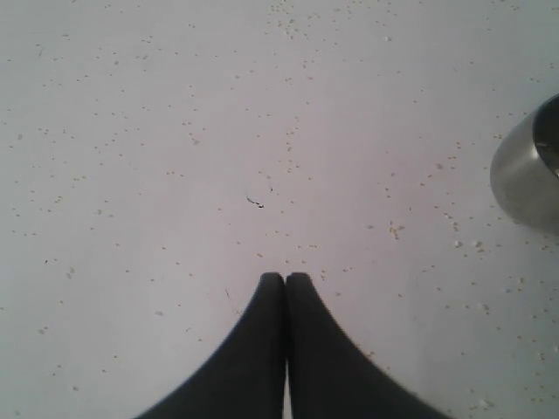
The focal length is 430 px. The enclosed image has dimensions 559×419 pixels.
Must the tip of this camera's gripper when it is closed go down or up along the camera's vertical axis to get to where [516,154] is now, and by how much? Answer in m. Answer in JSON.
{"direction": "up", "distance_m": 0.053}

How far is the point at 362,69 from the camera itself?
1.223ft

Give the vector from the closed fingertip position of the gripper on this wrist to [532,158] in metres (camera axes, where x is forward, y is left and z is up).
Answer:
(0.126, -0.143, 0.050)

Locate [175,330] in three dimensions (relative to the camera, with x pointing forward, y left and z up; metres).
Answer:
(0.309, 0.073, -0.100)

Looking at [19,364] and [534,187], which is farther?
[19,364]

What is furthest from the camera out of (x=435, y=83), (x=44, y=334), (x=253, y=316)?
(x=435, y=83)

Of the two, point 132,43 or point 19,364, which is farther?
point 132,43

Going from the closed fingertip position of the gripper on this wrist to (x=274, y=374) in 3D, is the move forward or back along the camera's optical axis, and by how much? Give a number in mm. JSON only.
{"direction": "back", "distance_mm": 47}

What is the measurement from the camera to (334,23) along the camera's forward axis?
1.291ft

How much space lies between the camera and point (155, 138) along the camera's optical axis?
37.2 cm

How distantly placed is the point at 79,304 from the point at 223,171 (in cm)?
14.7

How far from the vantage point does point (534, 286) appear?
293 millimetres

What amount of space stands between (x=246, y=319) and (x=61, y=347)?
11.09 inches

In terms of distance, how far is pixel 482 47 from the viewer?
366 mm

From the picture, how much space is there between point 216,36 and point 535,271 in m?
0.326

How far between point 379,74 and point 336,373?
0.334m

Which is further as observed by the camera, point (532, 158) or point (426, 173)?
point (426, 173)

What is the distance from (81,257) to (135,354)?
3.48 inches

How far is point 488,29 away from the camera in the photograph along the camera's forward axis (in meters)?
0.371

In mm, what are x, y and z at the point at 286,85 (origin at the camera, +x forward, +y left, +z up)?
(376, -7, 92)

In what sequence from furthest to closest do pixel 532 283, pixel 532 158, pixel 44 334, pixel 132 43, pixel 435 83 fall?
pixel 132 43
pixel 435 83
pixel 44 334
pixel 532 283
pixel 532 158

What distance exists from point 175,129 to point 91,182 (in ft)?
0.272

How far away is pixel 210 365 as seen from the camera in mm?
74

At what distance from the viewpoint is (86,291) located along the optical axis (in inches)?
12.86

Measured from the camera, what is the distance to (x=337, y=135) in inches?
13.88

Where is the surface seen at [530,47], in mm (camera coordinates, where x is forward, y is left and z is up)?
(360, -210, 118)

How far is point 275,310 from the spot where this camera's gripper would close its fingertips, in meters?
0.027
